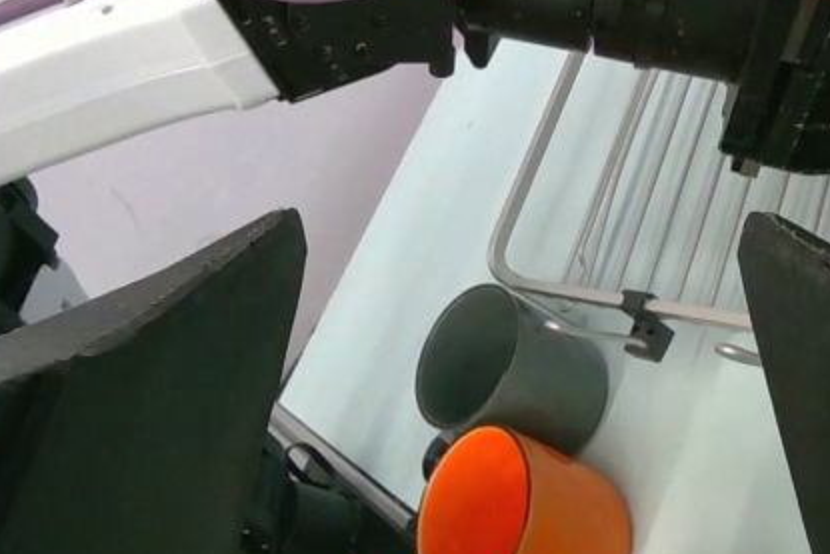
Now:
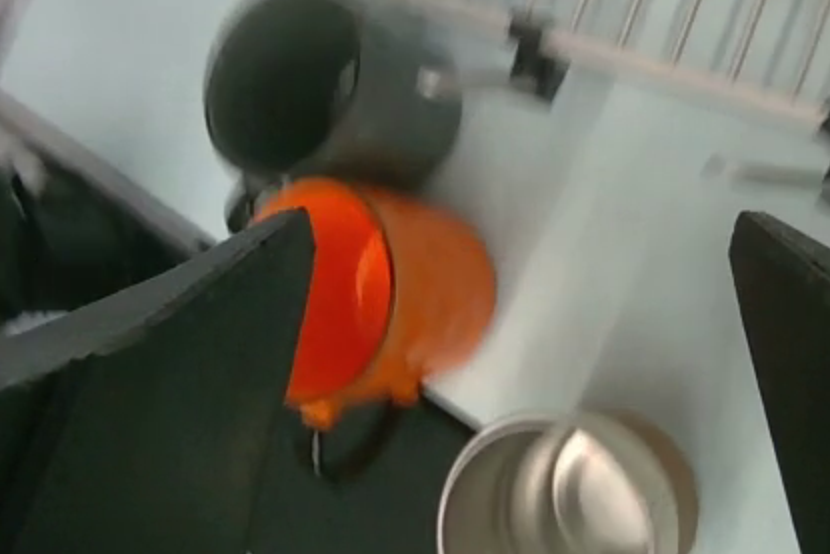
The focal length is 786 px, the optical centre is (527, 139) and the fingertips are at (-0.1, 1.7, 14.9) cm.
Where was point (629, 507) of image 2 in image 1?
out of view
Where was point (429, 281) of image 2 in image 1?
[564, 505]
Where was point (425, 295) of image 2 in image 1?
[559, 517]
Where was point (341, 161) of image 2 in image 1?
[504, 413]
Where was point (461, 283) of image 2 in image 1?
[596, 518]
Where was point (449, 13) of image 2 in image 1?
[578, 296]
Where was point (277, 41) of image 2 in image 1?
[467, 330]
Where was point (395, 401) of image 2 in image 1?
out of view
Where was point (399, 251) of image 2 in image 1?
[539, 474]
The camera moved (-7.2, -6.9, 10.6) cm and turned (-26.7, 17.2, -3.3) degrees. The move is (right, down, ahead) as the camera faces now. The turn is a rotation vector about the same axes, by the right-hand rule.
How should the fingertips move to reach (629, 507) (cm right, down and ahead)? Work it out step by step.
In image 1: out of view, so can't triangulate
Depth by eye: about 31.9 cm
Right of the camera: about 4.2 cm
Down from the camera: about 15.1 cm
From the fingertips = (right, down, depth) - fingertips = (4.2, 15.1, 31.9) - (-0.1, 1.7, 14.9) = (4.3, 13.4, 17.0) cm
Between the fingers? no
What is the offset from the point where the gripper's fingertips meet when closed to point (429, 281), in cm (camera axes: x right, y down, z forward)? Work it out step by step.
In image 1: (564, 505)
Lens distortion: small
Without the rotation = (564, 505) rotated by (26.7, -17.2, 3.3) degrees = (318, 113)
Shift in y = 113 - 281 = -168 px
Pixels from centre = 113 - 139 = -26 px
Depth = (focal length * move down - pixels from centre * move ahead) / shift = (786 * (-6.9) - (-26) * 10.6) / (-168) = (-5423.4 - (-275.6)) / (-168) = -5147.8 / (-168) = 30.6 cm
Right of the camera = (x - centre x) * depth / focal length = (429 - 527) * 30.6 / 786 = -3.8 cm
Down from the camera = (y - centre y) * depth / focal length = (281 - 139) * 30.6 / 786 = 5.5 cm
From the fingertips = (right, down, depth) - fingertips = (-3.8, 5.5, 30.6) - (-0.1, 1.7, 14.9) = (-3.7, 3.8, 15.7) cm
Between the fingers? no
